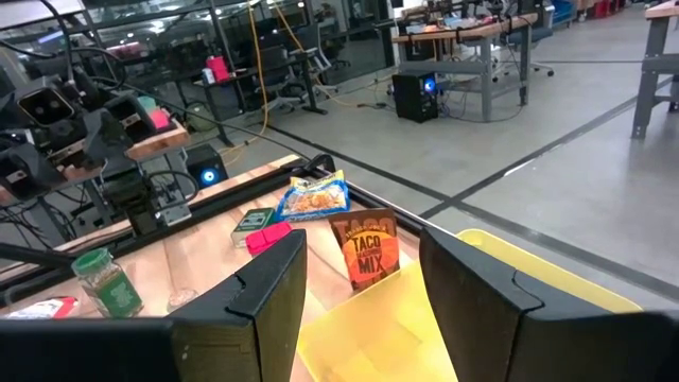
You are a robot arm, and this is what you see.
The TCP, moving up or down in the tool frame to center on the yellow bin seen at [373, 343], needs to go 24.0 centimeters down.
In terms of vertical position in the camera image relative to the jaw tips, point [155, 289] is further down.
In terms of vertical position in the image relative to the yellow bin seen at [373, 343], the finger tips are further up.
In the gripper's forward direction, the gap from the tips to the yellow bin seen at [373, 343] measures 20.3 centimeters.
